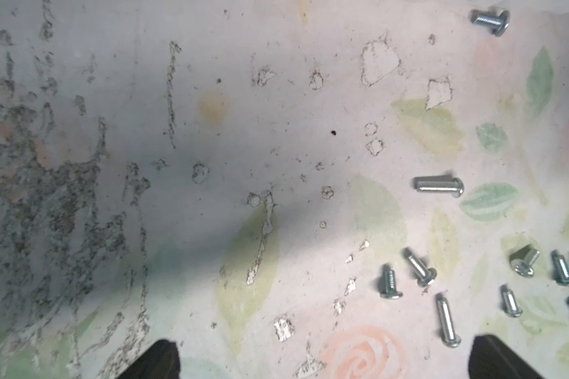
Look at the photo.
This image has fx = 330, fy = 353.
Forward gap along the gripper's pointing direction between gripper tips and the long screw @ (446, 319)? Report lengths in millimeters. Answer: 57 mm
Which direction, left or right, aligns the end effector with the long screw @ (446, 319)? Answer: Right
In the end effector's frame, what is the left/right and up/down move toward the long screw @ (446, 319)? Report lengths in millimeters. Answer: Right: 64 mm; down: 65 mm
